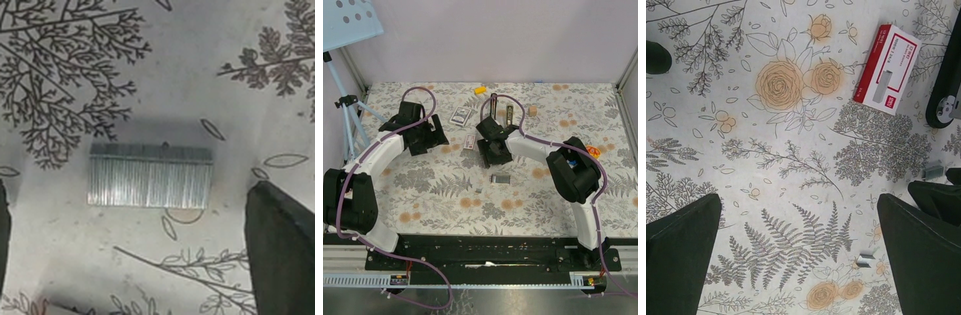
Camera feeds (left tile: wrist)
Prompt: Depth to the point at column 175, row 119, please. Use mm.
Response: approx. 144 mm

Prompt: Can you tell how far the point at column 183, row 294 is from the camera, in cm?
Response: approx. 16.9 cm

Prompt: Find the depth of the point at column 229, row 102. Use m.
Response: approx. 0.142 m

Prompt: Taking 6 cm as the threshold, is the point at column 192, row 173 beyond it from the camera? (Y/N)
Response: Y

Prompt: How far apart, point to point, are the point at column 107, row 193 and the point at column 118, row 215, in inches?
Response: approx. 0.3 in

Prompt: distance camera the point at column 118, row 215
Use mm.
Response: approx. 157 mm

